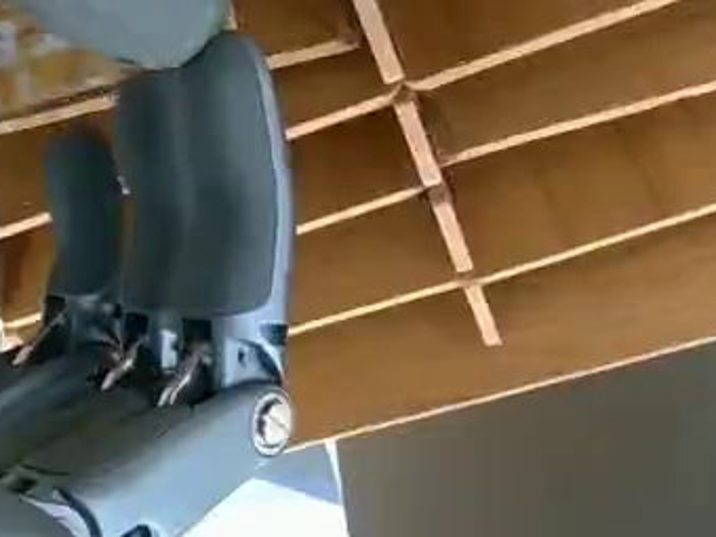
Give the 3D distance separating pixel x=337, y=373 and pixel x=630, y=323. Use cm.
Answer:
6.7 cm.
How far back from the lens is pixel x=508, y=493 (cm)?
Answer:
29.5 cm.
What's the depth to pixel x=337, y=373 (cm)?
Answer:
22.3 cm.
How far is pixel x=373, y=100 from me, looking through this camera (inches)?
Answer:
6.5 in.
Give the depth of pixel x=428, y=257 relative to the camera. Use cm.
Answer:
19.9 cm.
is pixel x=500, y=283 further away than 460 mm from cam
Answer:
No.
